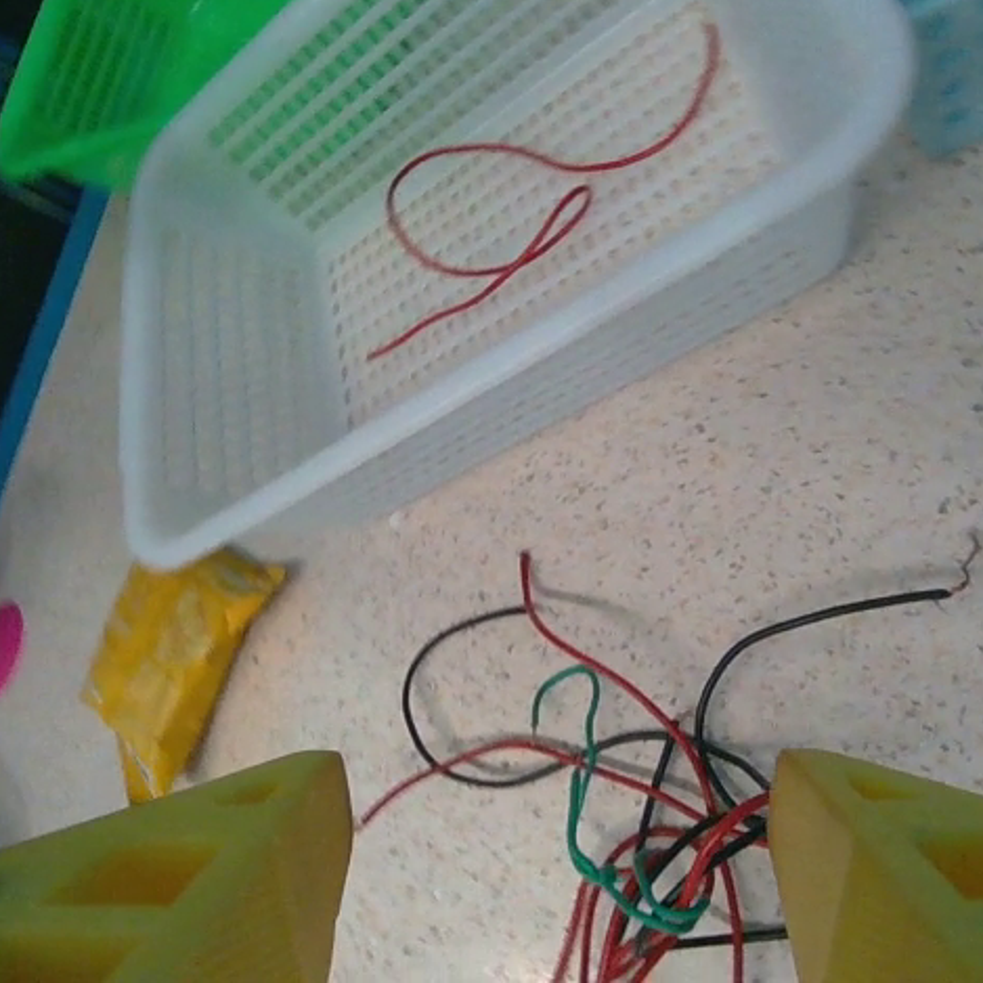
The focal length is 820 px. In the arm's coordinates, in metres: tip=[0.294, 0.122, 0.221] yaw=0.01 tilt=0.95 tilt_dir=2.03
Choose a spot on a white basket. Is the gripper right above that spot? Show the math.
White basket: pixel (271, 275)
Going straight down, the gripper lands at: (904, 795)
Gap right in the image ≈ -0.295 m
Gap up in the image ≈ 0.285 m
Image right, in the arm's axes = (cos(yaw), sin(yaw)) = (cos(0.01), sin(0.01)) = (1.000, 0.010)
Image up, in the arm's axes = (-sin(yaw), cos(yaw)) = (-0.010, 1.000)
Move = gap right × image right + gap up × image up = -0.295 × (1.000, 0.010) + 0.285 × (-0.010, 1.000) = (-0.298, 0.282) m
Target = tip + move = (0.294, 0.122) + (-0.298, 0.282) = (-0.004, 0.404) m
Length of the move = √((-0.298)² + 0.282²) = 0.410 m
Lined up (within 0.02 m)? 0.410 ≥ 0.02, so no
